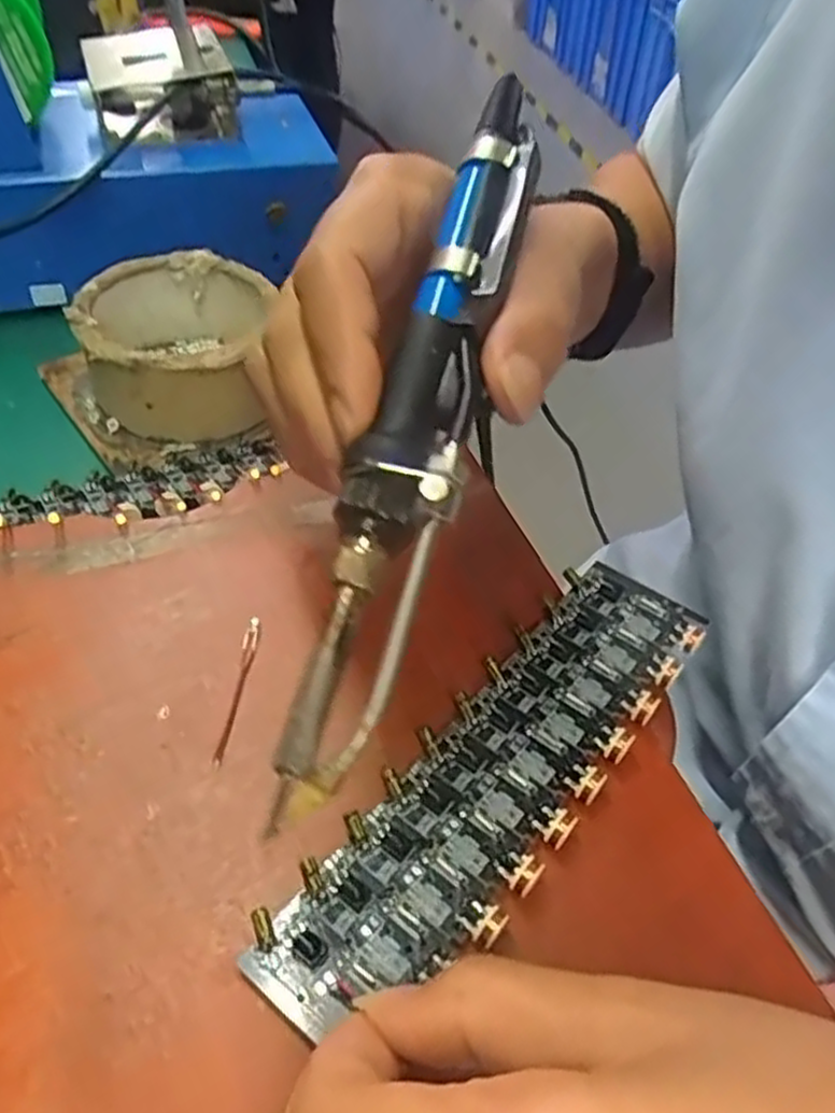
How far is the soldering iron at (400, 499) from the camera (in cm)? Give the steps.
Edge pixels: (511, 71), (313, 803)
Actual size parallel to the image plane ~ 18.2 cm
Apparent size = sqrt((511 - 313)**2 + (803 - 71)**2) = 758 px
Focal length ~ 800 px
Distance = focal length * actual size / apparent size = 800 * 18.2 / 758 = 19.2 cm
